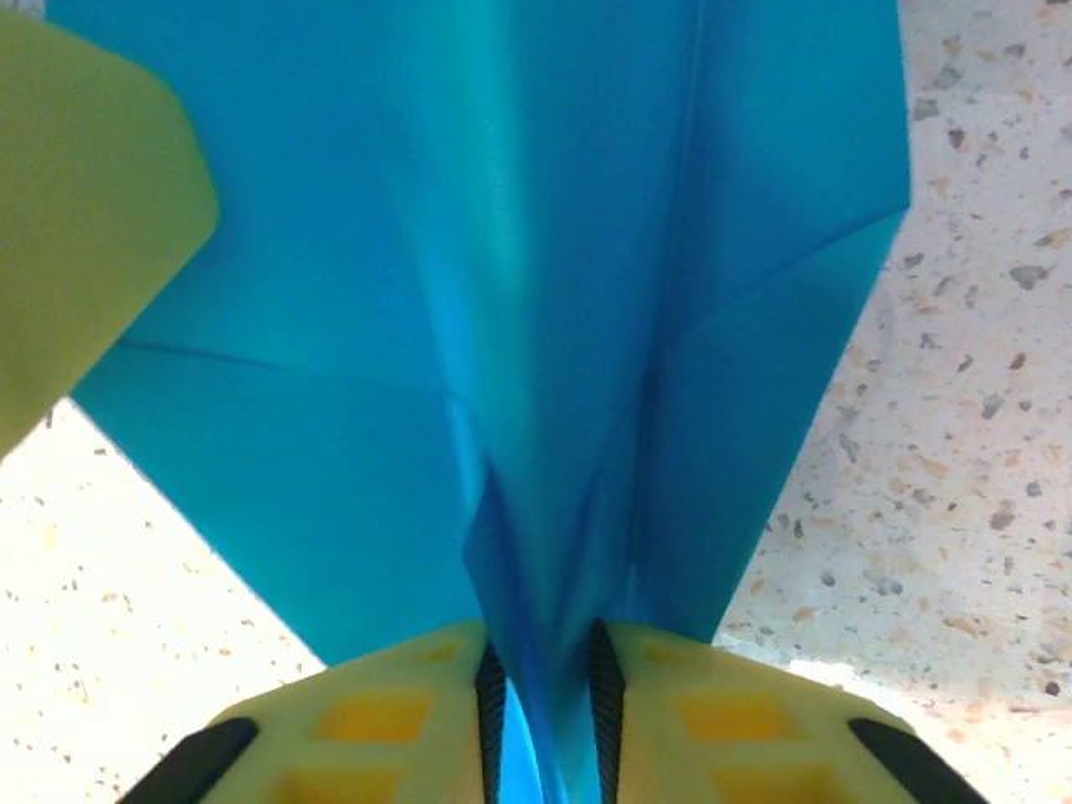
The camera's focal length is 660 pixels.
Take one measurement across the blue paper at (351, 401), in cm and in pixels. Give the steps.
Physical size ≈ 12.6 cm
Edge pixels: (79, 401), (818, 401)
Apparent size = 818 − 79 = 739 px
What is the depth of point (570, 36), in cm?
9.0
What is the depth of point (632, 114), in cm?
9.2
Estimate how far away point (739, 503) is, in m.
0.101
